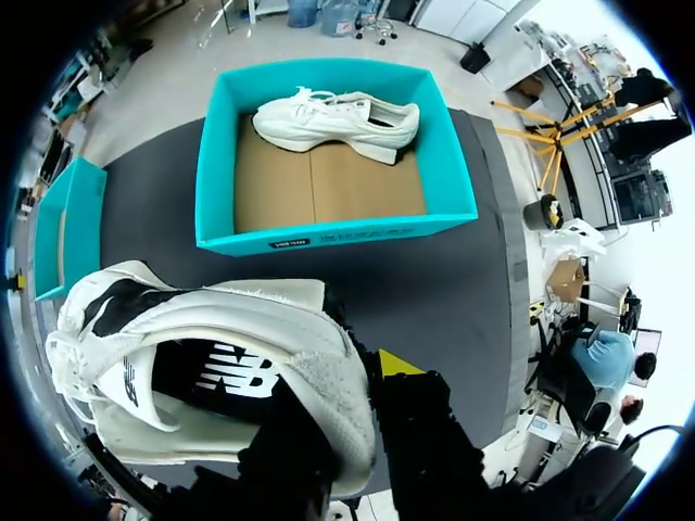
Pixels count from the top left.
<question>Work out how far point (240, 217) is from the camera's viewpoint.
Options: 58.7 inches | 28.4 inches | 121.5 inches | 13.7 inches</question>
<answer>13.7 inches</answer>
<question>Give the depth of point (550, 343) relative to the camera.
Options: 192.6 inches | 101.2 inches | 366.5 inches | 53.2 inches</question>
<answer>53.2 inches</answer>
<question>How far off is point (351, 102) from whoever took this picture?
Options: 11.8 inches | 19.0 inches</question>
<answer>11.8 inches</answer>
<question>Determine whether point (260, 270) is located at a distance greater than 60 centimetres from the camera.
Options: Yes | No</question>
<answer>No</answer>
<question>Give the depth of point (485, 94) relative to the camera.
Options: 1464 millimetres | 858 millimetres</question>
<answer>1464 millimetres</answer>
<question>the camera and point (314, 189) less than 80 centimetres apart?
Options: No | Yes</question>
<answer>Yes</answer>
